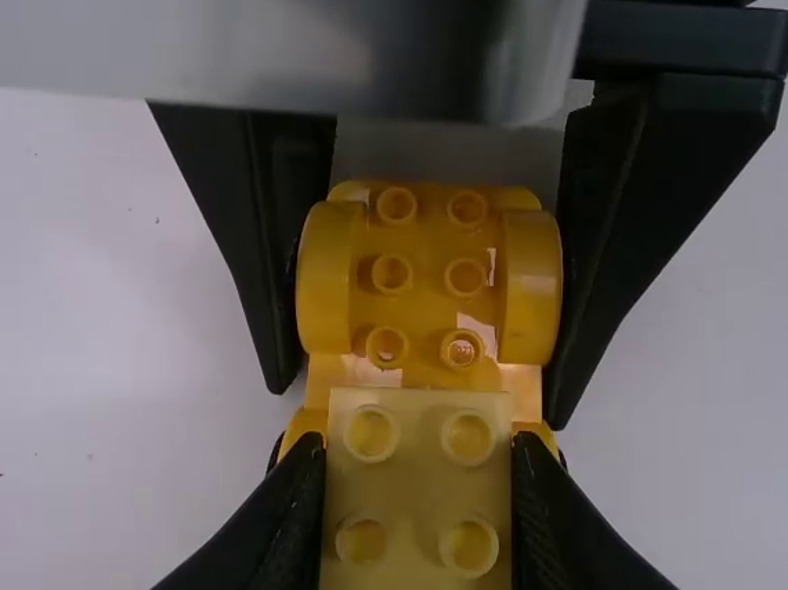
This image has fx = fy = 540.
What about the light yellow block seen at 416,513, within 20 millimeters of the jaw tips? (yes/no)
Yes
